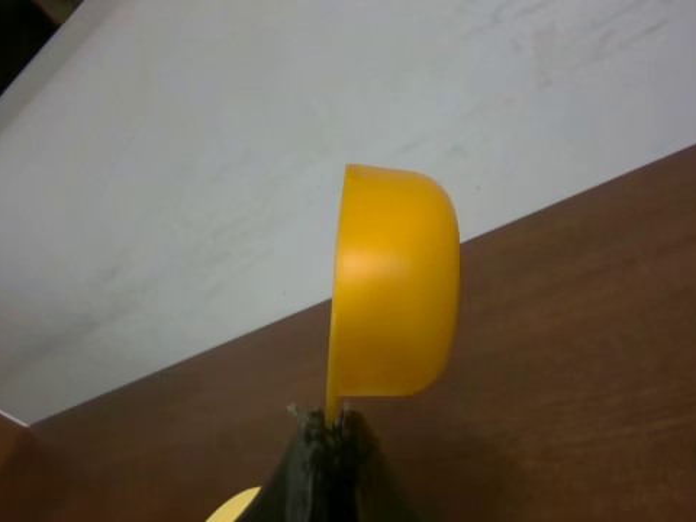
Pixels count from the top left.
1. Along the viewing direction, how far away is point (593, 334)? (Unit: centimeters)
34.0
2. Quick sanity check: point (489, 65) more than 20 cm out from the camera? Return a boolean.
True
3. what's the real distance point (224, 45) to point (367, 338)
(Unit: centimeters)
39.2
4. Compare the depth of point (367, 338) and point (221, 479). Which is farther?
point (221, 479)
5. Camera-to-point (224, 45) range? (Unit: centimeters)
40.8
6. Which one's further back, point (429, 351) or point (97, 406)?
point (97, 406)
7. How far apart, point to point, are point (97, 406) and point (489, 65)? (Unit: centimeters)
76.9
